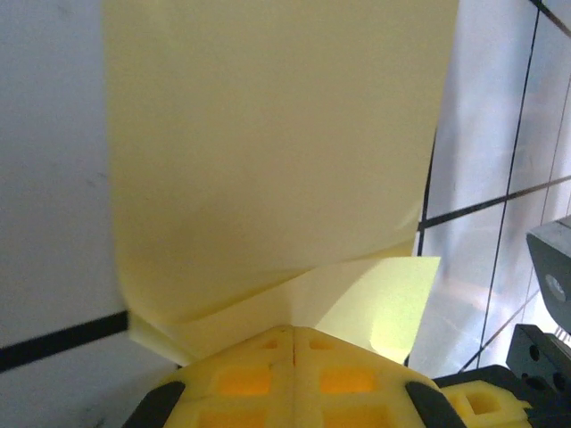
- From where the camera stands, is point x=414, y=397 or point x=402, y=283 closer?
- Point x=414, y=397.
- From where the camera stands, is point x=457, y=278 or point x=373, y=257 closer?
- Point x=373, y=257.
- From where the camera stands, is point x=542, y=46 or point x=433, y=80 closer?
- Point x=433, y=80.
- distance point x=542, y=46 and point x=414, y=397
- About 9 inches.
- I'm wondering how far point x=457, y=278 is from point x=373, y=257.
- About 3 inches.
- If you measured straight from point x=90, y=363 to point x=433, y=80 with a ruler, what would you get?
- About 5 inches.
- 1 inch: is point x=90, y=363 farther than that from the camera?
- Yes.
